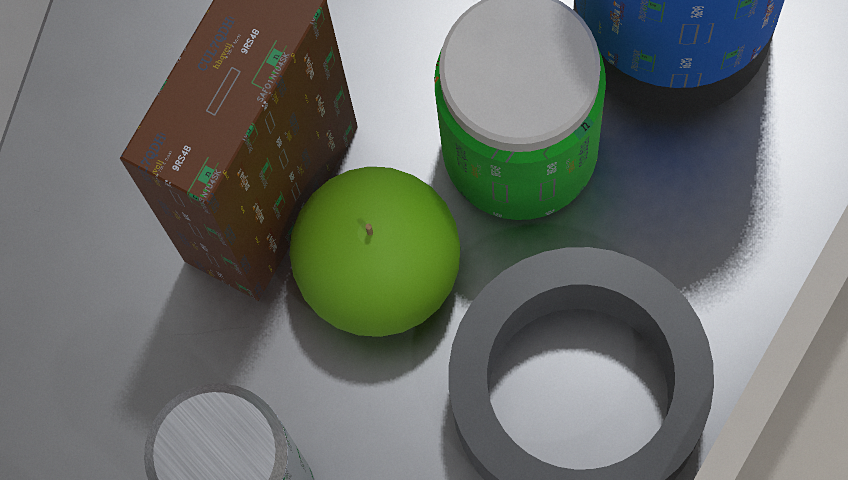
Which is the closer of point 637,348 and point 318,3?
point 318,3

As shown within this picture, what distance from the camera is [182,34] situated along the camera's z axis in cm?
102.8

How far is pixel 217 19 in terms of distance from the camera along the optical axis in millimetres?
851

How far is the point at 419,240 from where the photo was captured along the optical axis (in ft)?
3.078

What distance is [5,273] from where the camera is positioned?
1.005 meters

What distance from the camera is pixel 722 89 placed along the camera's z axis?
98.7 cm

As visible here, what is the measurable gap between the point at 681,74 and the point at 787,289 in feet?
0.355

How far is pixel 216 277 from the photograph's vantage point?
3.268 ft

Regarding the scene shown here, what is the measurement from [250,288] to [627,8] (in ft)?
0.664

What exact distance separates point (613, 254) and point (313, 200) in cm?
12.5

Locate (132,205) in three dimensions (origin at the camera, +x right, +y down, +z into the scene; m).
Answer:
(-0.127, -0.015, 1.010)

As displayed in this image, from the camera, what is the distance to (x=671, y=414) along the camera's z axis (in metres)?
0.930

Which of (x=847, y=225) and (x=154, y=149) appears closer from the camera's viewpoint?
(x=154, y=149)

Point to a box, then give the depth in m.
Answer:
[244,135], 0.840 m

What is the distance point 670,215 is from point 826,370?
0.308ft

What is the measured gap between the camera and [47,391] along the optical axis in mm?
992

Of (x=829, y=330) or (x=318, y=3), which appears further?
(x=829, y=330)

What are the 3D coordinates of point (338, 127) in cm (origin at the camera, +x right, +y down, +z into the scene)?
(-3.6, -4.7, 97.7)
